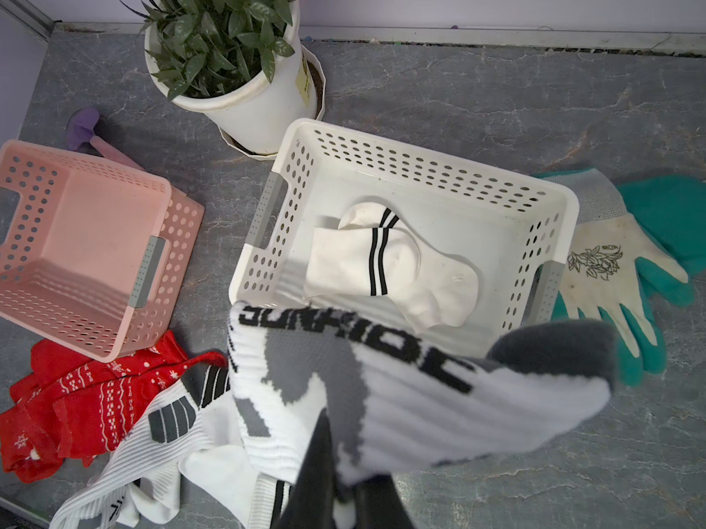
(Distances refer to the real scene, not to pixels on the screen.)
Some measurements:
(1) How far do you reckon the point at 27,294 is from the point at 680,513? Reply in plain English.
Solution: That's roughly 82.7 centimetres.
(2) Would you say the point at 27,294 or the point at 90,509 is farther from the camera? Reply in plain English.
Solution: The point at 27,294 is the more distant one.
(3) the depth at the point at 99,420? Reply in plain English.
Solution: I'd estimate 38.1 centimetres.
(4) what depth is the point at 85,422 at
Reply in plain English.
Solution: Maybe 38.2 centimetres.
